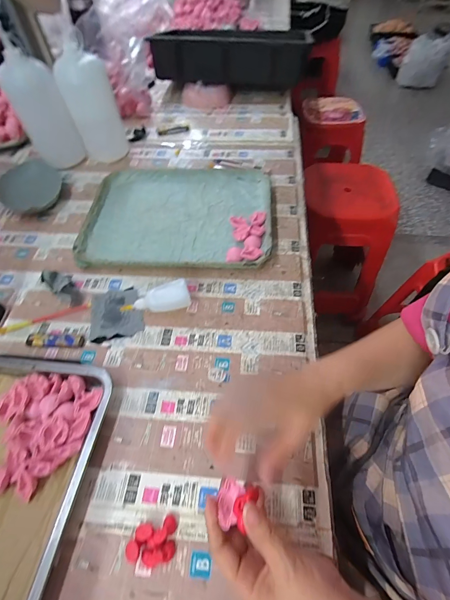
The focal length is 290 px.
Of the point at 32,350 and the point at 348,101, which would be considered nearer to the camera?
the point at 32,350

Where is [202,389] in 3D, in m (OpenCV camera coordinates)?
(-0.029, 0.119, 0.371)

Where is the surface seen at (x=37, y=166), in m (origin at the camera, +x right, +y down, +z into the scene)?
(-0.405, -0.285, 0.662)

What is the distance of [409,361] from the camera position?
0.330 metres

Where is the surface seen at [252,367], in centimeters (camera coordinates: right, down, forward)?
(3.7, 9.3, 38.3)

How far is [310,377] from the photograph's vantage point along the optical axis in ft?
0.961

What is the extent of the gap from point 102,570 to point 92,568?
10 millimetres

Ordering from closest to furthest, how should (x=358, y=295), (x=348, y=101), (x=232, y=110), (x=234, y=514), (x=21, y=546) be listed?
(x=234, y=514)
(x=21, y=546)
(x=232, y=110)
(x=358, y=295)
(x=348, y=101)

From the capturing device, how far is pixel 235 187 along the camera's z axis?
0.609 m

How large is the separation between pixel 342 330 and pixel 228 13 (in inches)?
55.45

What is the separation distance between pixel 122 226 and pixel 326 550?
565 millimetres

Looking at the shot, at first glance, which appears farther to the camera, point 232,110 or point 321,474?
point 232,110

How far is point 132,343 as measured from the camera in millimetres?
420

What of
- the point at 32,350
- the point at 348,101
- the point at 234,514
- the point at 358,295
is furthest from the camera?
the point at 348,101

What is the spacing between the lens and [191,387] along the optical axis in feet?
1.226

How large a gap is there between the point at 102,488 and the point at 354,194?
39.77 inches

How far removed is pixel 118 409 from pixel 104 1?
138.0 cm

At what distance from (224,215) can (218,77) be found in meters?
0.563

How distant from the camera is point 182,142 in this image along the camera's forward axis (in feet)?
2.394

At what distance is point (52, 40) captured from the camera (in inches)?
41.17

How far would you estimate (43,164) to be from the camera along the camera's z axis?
0.663 metres

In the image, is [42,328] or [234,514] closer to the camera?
[234,514]

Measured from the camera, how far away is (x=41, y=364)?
382mm
